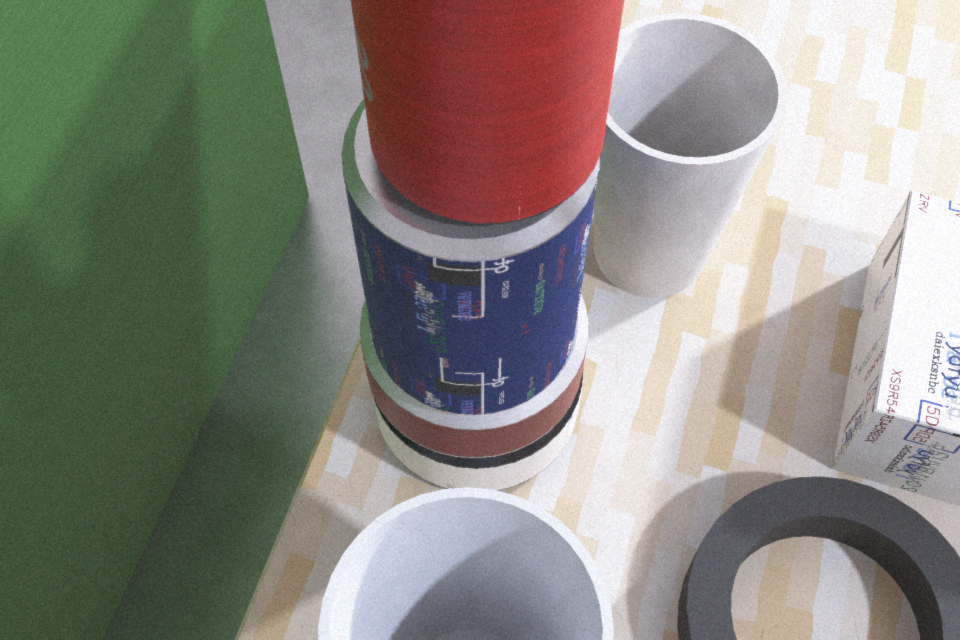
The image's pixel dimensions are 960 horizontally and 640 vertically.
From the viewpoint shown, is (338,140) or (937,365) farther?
(338,140)

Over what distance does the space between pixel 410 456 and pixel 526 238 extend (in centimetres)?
16.2

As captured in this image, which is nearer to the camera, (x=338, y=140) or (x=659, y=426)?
(x=659, y=426)

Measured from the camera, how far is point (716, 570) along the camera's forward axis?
0.42 meters

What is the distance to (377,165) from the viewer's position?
317mm

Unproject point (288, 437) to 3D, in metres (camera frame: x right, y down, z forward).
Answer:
(-0.212, 0.130, 1.272)

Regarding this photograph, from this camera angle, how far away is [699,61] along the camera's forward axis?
1.495ft

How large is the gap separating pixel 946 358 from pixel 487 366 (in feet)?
0.60

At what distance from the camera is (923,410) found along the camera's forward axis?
1.376 feet

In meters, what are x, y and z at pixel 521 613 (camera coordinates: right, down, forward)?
(0.015, 0.103, 0.404)

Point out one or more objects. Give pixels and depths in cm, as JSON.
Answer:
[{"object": "cup", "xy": [684, 113], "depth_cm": 48.0}]

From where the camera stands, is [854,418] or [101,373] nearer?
[854,418]

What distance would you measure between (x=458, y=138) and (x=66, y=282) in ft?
2.32

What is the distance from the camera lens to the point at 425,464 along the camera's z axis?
1.469ft

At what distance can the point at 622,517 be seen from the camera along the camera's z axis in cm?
46.0

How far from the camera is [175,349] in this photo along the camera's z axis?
115.1cm

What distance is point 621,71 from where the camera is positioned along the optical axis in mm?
451

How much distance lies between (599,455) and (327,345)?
884mm
